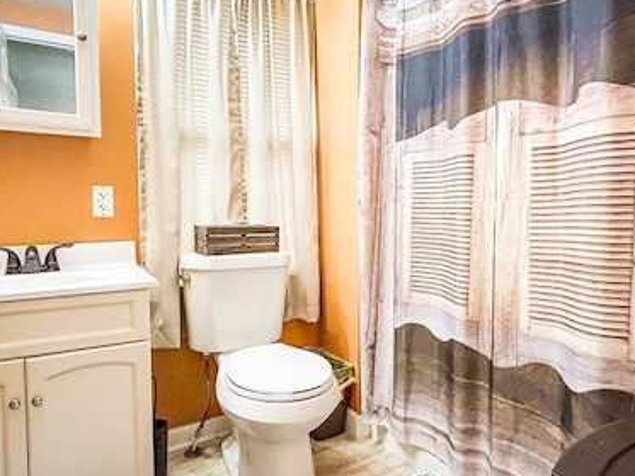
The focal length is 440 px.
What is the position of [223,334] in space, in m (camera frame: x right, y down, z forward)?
(-0.35, 0.37, 1.74)

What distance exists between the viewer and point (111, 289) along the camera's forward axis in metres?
1.36

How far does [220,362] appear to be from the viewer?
164 cm

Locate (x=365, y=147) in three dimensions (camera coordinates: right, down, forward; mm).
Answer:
(198, -366, 1770)

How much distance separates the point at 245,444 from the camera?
152 cm

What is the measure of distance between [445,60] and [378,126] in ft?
1.21

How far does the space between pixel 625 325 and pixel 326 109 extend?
148 centimetres

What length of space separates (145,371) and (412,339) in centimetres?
93

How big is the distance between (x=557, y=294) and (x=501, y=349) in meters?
0.26

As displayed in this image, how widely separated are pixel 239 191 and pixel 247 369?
2.52 feet

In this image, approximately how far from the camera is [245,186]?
193 centimetres

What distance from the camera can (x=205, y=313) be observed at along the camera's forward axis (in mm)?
1730

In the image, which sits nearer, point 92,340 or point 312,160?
point 92,340

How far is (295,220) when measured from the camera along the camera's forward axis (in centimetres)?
203

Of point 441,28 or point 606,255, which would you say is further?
point 441,28

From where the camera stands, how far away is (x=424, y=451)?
1.68 m

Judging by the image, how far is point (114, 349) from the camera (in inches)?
54.3

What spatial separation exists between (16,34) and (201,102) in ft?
2.07

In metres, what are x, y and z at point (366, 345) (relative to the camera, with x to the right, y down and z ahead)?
(0.21, 0.45, 1.85)

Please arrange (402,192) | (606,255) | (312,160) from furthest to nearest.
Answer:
(312,160), (402,192), (606,255)

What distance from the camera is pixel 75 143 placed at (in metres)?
1.69

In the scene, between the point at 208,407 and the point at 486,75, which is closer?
the point at 486,75

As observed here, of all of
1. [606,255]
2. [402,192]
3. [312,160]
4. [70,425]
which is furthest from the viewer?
[312,160]
